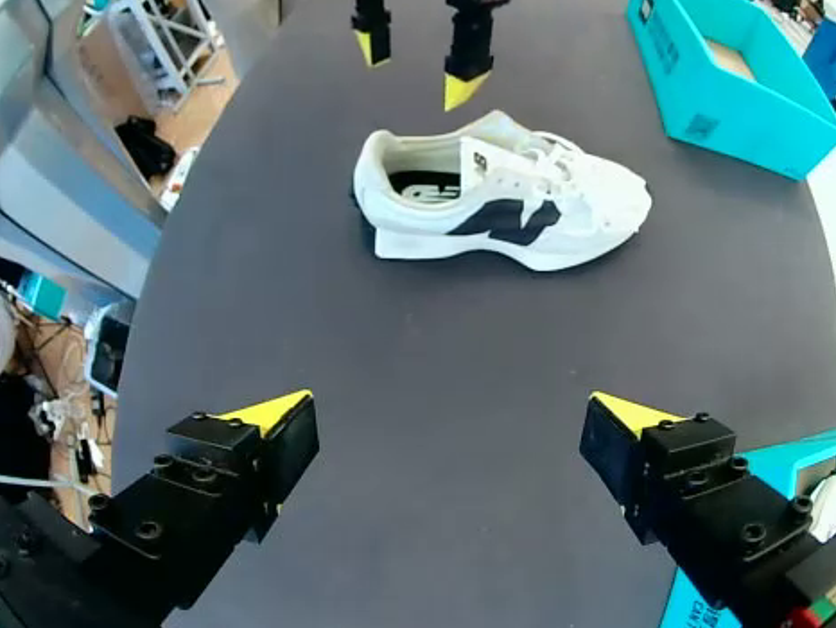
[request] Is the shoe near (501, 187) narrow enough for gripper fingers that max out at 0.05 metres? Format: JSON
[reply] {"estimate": false}
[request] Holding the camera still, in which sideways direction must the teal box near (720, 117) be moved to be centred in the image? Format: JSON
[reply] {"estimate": "left"}
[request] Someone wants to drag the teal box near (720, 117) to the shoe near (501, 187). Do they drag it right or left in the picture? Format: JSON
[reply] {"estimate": "left"}
